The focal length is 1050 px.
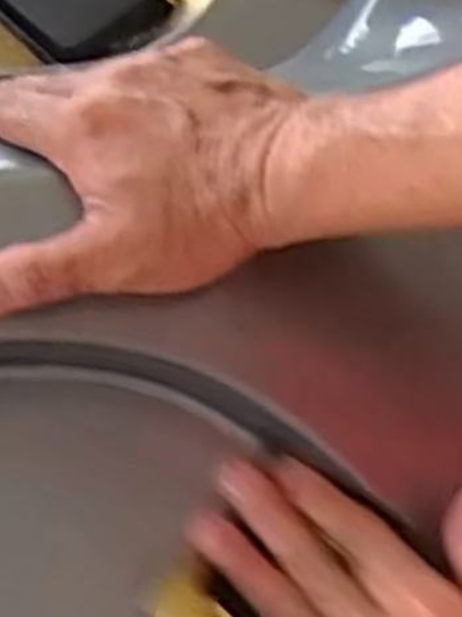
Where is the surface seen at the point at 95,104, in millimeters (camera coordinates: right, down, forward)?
(-53, -79, 410)

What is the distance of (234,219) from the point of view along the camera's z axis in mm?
395

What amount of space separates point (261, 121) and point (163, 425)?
5.37 inches

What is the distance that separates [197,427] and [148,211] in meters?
0.105

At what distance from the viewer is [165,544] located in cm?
45.0

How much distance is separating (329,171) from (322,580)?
16.7cm

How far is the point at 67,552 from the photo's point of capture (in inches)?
17.61

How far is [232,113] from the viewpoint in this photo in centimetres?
41.0

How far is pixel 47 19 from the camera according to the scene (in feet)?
1.934

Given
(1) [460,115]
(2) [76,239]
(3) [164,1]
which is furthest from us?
(3) [164,1]

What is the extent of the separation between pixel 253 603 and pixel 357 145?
0.191 meters

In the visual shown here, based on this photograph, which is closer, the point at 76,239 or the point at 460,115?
the point at 460,115

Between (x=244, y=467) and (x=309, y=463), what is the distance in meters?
0.027

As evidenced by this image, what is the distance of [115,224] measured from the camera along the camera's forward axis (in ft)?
1.300

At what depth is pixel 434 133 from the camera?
1.145 ft

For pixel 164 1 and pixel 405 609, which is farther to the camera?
pixel 164 1

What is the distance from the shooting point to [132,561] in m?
0.448

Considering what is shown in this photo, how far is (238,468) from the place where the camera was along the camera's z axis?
1.477ft

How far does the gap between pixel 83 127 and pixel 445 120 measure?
13.8 cm

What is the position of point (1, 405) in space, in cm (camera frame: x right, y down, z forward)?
(-9.8, 4.2, 44.6)

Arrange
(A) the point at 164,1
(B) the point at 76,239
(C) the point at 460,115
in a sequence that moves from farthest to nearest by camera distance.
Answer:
1. (A) the point at 164,1
2. (B) the point at 76,239
3. (C) the point at 460,115

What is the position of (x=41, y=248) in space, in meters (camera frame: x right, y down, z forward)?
(-0.072, -0.023, 0.397)
